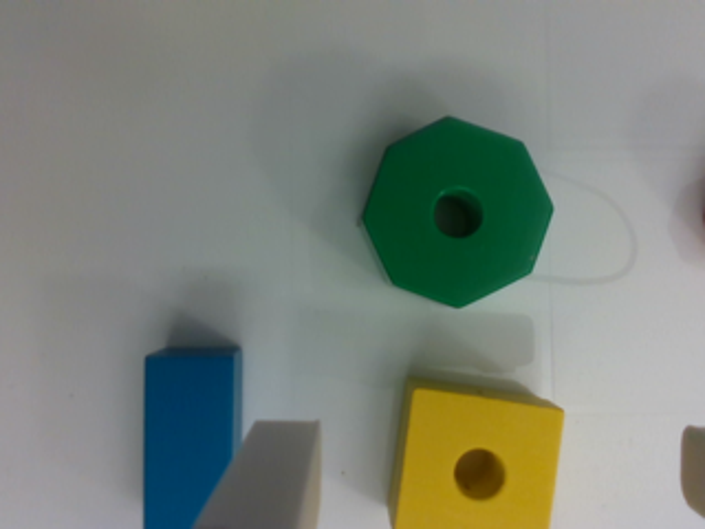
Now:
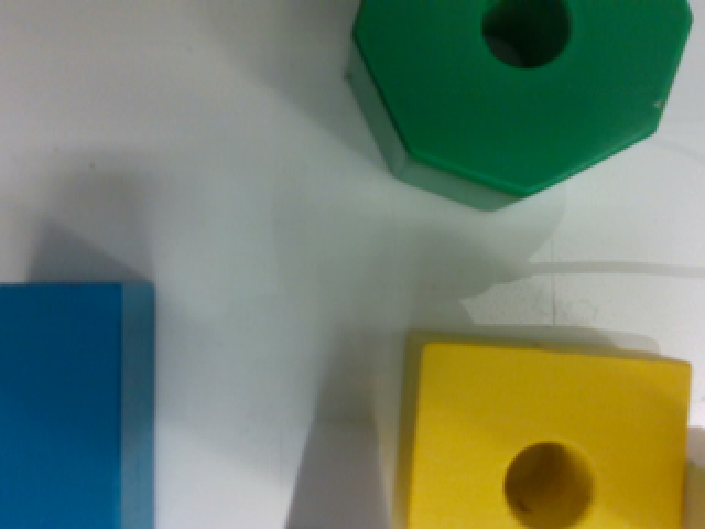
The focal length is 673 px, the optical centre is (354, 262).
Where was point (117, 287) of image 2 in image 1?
[231, 357]
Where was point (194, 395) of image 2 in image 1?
[266, 416]
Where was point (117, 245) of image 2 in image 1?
[220, 325]
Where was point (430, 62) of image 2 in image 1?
[405, 234]
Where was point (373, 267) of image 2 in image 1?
[374, 339]
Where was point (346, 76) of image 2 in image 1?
[358, 224]
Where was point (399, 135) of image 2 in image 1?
[388, 274]
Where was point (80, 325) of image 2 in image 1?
[211, 378]
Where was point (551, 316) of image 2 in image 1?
[483, 369]
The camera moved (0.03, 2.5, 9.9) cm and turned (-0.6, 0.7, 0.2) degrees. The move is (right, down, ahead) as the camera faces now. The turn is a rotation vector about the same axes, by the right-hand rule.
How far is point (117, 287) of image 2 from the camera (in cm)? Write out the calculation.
In image 1: (231, 357)
Lens distortion: small
With the camera's turn undone = (231, 357) rotated by (0.6, -0.7, -0.2) degrees = (223, 350)
Parallax in x = 223 - 117 = 106 px
Pixels from centre = 223 - 354 = -131 px
Depth = (focal length * move right - pixels from centre * move ahead) / parallax = (673 * 0.03 - (-131) * 9.9) / 106 = (20.19 - (-1296.9)) / 106 = 1317.09 / 106 = 12.4 cm
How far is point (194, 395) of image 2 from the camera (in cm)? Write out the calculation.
In image 1: (266, 416)
Lens distortion: small
With the camera's turn undone = (266, 416) rotated by (0.6, -0.7, -0.2) degrees = (258, 409)
Parallax in x = 258 - 194 = 64 px
Pixels from centre = 258 - 354 = -96 px
Depth = (focal length * move right - pixels from centre * move ahead) / parallax = (673 * 0.03 - (-96) * 9.9) / 64 = (20.19 - (-950.4)) / 64 = 970.59 / 64 = 15.2 cm
